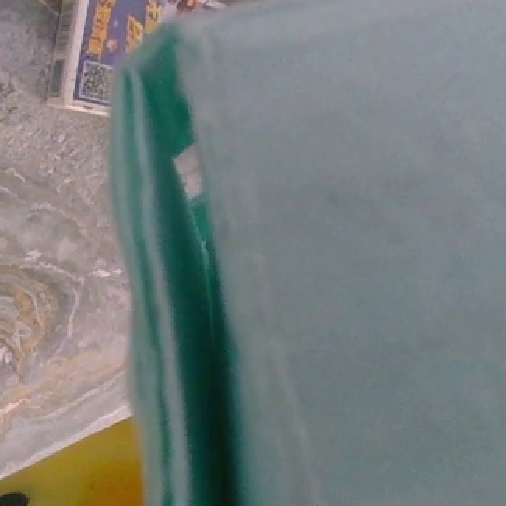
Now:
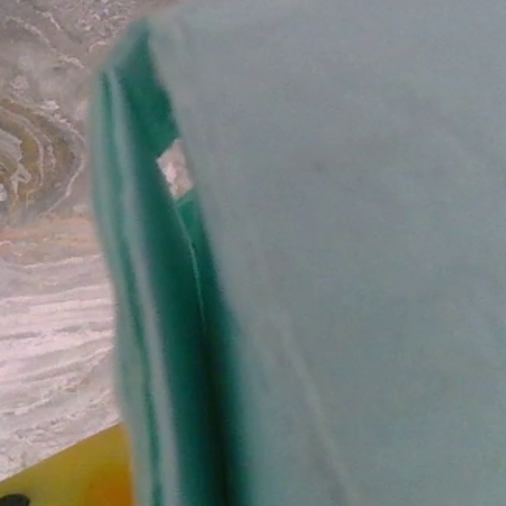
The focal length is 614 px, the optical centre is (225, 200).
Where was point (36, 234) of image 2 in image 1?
[49, 382]
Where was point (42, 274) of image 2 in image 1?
[64, 418]
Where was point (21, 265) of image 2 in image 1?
[41, 417]
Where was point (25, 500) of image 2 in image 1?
on the gripper
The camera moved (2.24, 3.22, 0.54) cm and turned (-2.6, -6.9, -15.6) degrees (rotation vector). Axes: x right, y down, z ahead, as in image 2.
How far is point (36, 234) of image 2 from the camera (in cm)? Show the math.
Match in image 1: (49, 382)
Lens distortion: small
Without the rotation = (49, 382) rotated by (2.6, 6.9, 15.6) degrees = (91, 306)
Disparity in y = 306 - 234 = 72 px
Pixels from centre = 306 - 200 = 106 px
Depth = (focal length * move down - pixels from centre * move ahead) / disparity = (614 * 3.22 - 106 * 0.54) / 72 = (1977.08 - 57.24) / 72 = 1919.84 / 72 = 26.7 cm
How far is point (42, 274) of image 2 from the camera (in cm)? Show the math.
Match in image 1: (64, 418)
Lens distortion: small
Without the rotation = (64, 418) rotated by (2.6, 6.9, 15.6) degrees = (95, 343)
Disparity in y = 343 - 274 = 69 px
Pixels from centre = 343 - 200 = 143 px
Depth = (focal length * move down - pixels from centre * move ahead) / disparity = (614 * 3.22 - 143 * 0.54) / 69 = (1977.08 - 77.22) / 69 = 1899.86 / 69 = 27.5 cm
